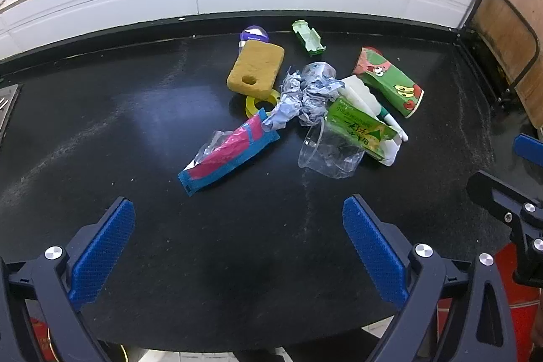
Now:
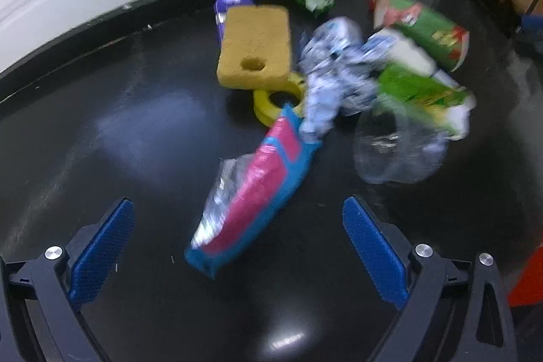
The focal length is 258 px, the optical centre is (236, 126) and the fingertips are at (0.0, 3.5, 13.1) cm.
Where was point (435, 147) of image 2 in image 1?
[351, 160]
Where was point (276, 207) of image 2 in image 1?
[237, 162]
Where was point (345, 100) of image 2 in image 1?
[302, 115]
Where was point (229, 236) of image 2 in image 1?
[206, 170]
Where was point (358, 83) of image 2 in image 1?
[312, 106]
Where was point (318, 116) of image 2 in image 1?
[275, 117]
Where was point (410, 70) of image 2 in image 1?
[355, 106]
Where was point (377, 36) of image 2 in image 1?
[343, 78]
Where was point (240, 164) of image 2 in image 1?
[225, 135]
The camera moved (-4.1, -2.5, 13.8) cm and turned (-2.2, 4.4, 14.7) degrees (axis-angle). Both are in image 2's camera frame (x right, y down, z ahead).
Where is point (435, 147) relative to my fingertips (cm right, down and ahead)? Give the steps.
In image 1: (351, 160)
Lens distortion: too large to triangulate
Depth by eye: about 17.4 cm
Right of the camera: about 17.3 cm
Down from the camera: about 1.8 cm
From the fingertips = (right, down, depth) - fingertips = (17.3, 1.8, 17.4) - (0.0, 3.5, 13.1) = (17.3, -1.7, 4.3) cm
Between the fingers? no
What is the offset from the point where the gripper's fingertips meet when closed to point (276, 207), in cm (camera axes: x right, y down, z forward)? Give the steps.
In image 1: (237, 162)
Lens distortion: small
With the camera's turn undone = (237, 162) rotated by (2.2, -4.4, -14.7) degrees = (225, 153)
Disparity in y = 153 - 207 = -54 px
Pixels from centre = 153 - 126 = 27 px
Depth = (focal length * move down - pixels from centre * move ahead) / disparity = (258 * (-2.5) - 27 * 13.8) / (-54) = (-645 - 372.6) / (-54) = -1017.6 / (-54) = 18.8 cm
Right of the camera: about 3.1 cm
Down from the camera: about 6.2 cm
From the fingertips = (right, down, depth) - fingertips = (3.1, 6.2, 18.8) - (0.0, 3.5, 13.1) = (3.1, 2.7, 5.7) cm
Between the fingers? no
